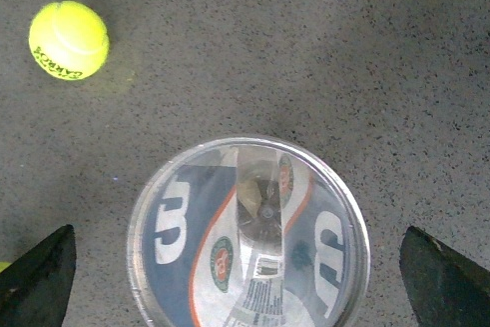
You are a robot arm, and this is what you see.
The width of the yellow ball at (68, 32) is 7 cm.
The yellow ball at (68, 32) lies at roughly 34 cm from the camera.
